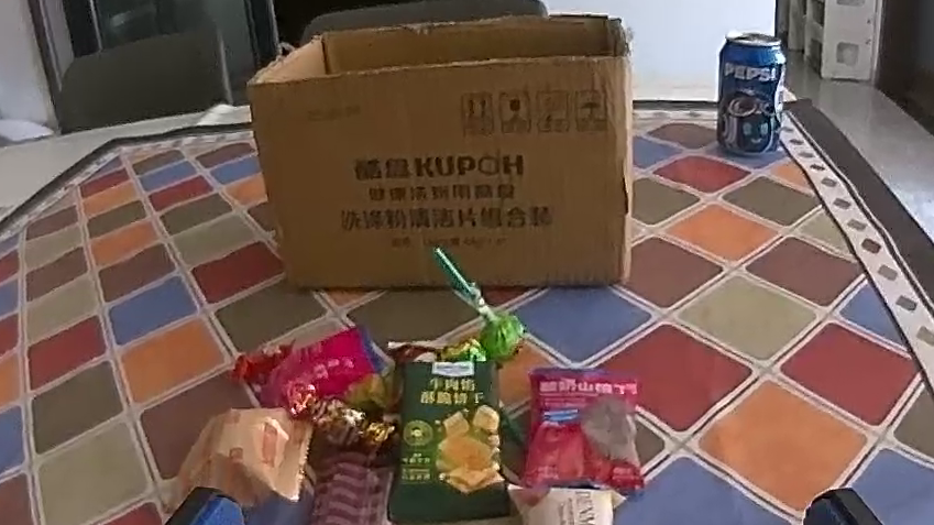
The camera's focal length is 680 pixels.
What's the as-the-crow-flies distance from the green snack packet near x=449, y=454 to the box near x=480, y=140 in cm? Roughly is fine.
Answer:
18 cm.
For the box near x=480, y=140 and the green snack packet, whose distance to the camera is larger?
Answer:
The box.
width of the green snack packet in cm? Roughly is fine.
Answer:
5 cm.
